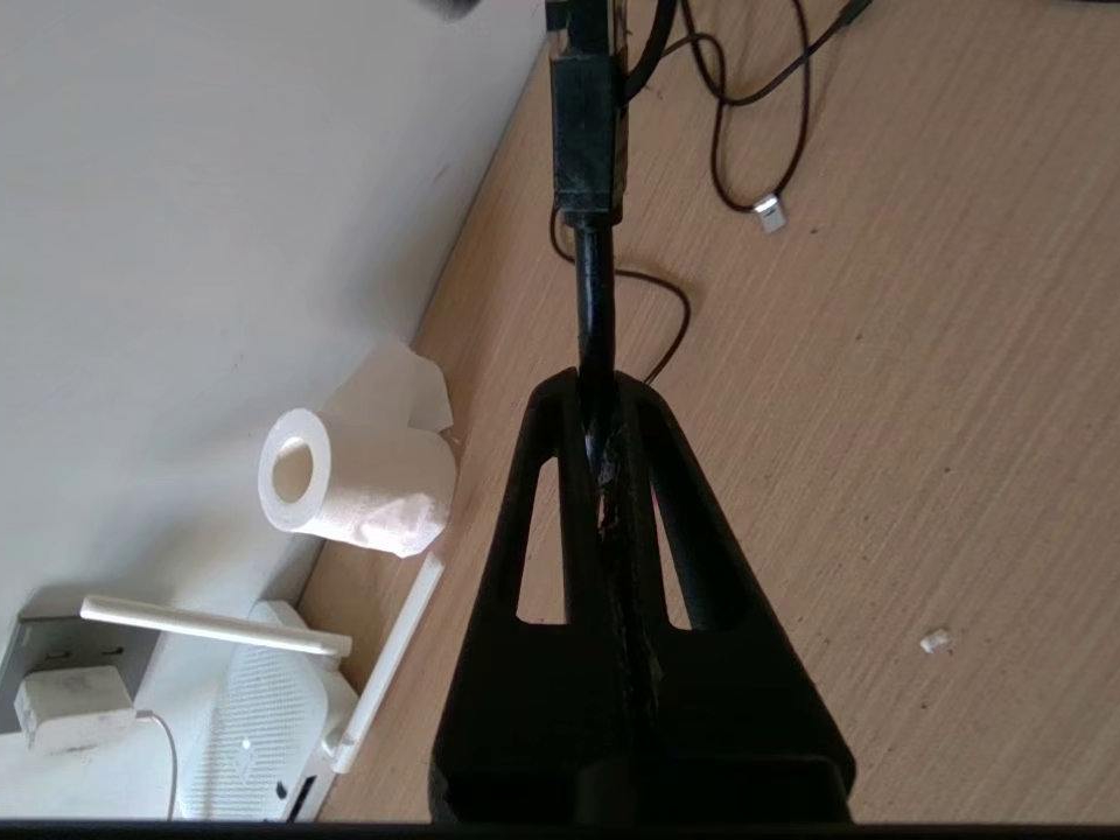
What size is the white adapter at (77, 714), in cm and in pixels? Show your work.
True span ≈ 5.1 cm
Endpoints: (69, 668), (83, 749)
Span in pixels = √((83 − 69)² + (749 − 668)²) = 82 px
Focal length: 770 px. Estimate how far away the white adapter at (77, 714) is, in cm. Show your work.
Distance = focal length × true span / span in pixels = 770 × 5.1 / 82 = 47.9 cm
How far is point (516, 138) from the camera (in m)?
0.507
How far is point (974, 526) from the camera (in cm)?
29.8
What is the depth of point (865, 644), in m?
0.318
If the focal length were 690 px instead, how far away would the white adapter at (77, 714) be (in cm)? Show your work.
Distance = focal length × true span / span in pixels = 690 × 5.1 / 82 = 42.9 cm
